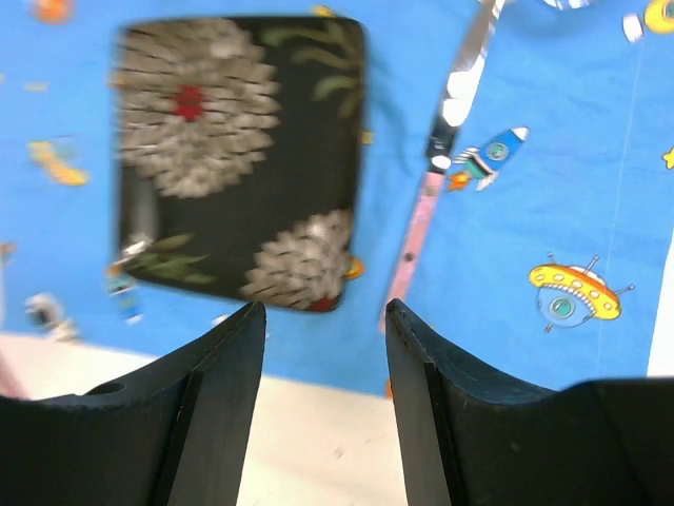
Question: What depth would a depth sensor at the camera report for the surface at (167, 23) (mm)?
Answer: 292 millimeters

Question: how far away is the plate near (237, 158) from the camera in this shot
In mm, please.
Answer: 307 millimeters

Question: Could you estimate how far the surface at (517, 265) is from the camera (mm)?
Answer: 268 millimeters

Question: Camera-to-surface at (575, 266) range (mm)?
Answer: 259 millimeters

